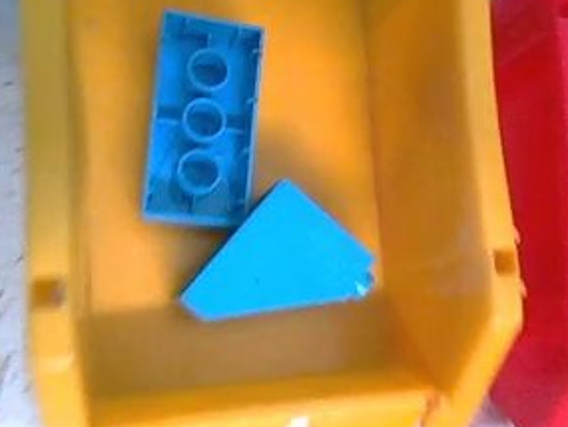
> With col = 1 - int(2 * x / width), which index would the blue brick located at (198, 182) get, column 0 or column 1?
column 1
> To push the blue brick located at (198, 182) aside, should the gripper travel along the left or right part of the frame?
left
